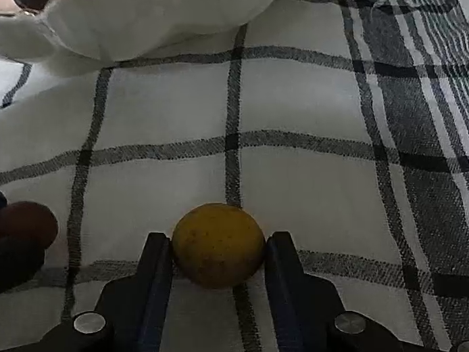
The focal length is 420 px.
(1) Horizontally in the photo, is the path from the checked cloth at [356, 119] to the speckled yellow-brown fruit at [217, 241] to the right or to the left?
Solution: Left
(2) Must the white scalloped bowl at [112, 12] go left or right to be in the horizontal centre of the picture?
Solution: Right
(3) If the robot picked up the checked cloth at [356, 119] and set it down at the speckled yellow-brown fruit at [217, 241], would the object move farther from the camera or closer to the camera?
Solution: Closer
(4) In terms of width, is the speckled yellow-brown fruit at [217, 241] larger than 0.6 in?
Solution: Yes
